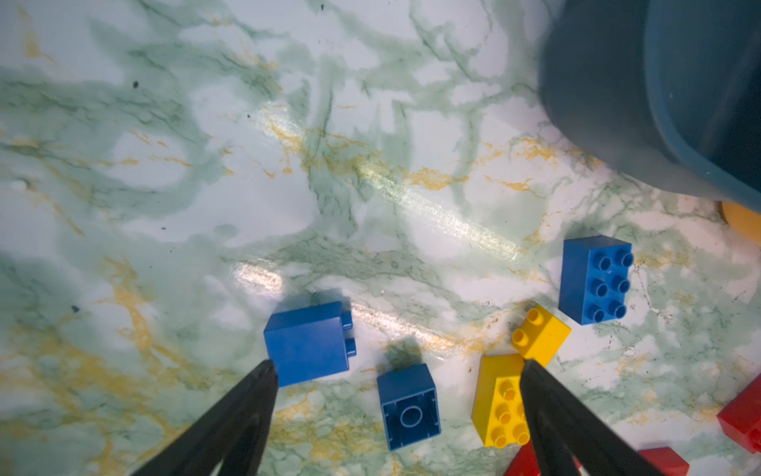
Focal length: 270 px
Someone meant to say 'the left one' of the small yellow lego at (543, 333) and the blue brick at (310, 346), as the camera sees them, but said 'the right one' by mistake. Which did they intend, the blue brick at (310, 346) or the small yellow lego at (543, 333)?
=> the blue brick
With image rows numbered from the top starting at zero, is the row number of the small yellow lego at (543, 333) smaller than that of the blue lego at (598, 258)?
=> no
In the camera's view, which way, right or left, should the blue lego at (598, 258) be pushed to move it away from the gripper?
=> right
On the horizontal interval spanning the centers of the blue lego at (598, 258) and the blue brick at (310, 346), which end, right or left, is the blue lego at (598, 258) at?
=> right
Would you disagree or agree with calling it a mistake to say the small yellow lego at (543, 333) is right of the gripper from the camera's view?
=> disagree
